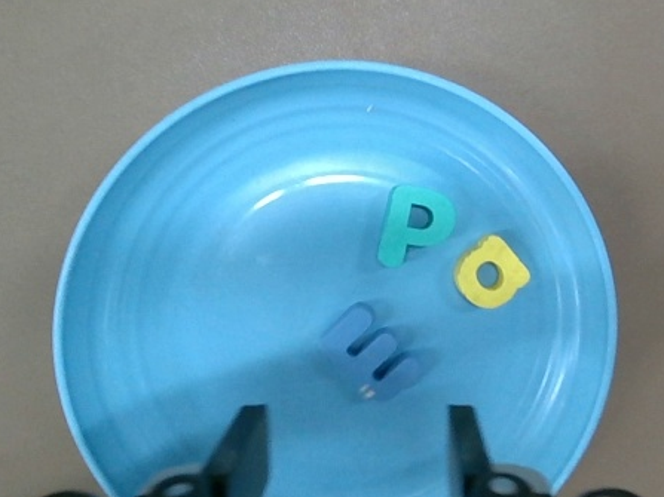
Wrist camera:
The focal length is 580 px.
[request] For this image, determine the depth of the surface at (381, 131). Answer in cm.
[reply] Somewhere near 20.5 cm.
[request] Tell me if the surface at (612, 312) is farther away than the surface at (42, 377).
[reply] No
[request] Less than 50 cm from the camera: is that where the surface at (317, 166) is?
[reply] Yes
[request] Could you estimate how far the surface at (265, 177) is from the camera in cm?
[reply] Around 21.2 cm.
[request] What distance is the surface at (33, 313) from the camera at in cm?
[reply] It's 23.1 cm away.
